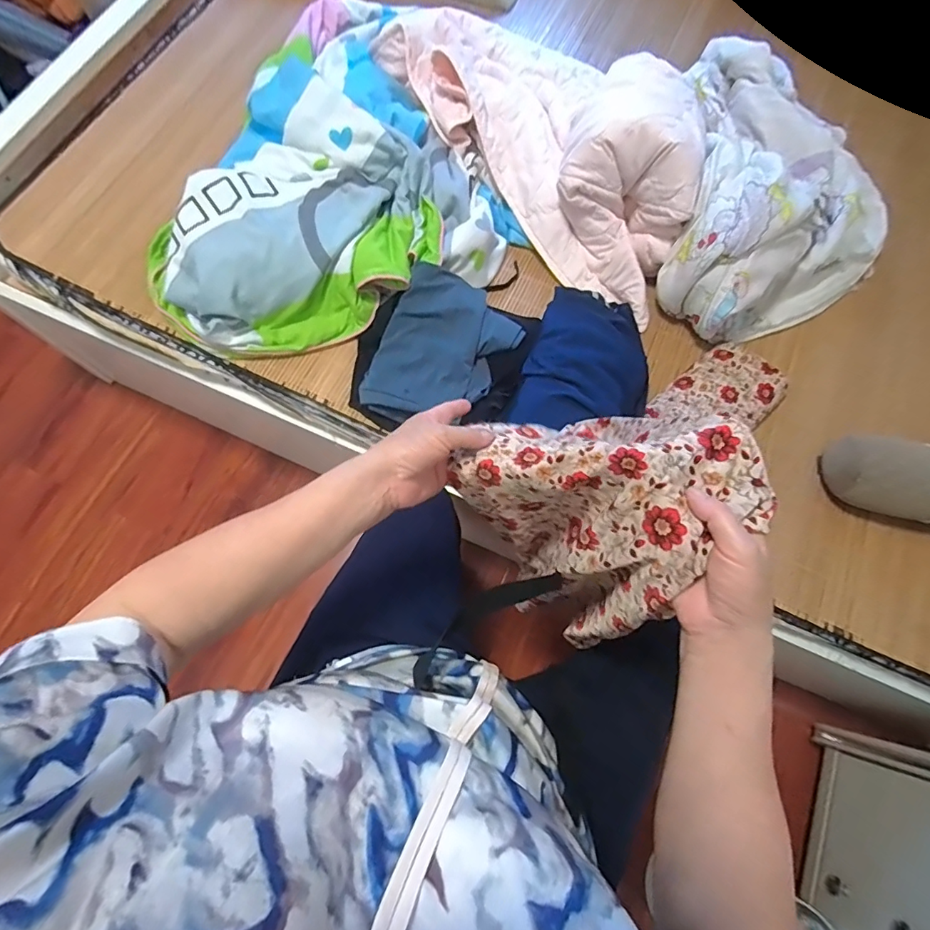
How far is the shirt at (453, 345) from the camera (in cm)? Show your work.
Endpoints: (466, 283), (393, 427)
Actual size ≈ 25.0 cm
Size in pixels = √((466 − 393)² + (427 − 283)²) = 161 px
Focal length ≈ 490 px
Distance from the camera = focal length × actual size ÷ size in pixels = 490 × 25.0 ÷ 161 = 76.1 cm
